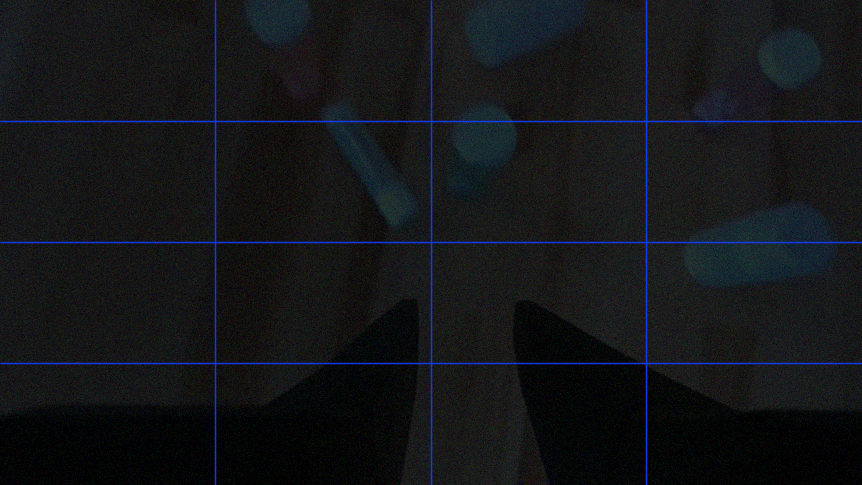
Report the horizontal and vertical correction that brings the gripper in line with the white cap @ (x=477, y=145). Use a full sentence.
The lateral and vertical move bringing the gripper in line with the white cap @ (x=477, y=145) is 0.3 inches to the right and 1.3 inches up.
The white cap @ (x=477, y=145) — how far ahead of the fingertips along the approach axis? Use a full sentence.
Moving straight along its axis, the tool tip reaches the level of the white cap @ (x=477, y=145) after 3.6 inches.
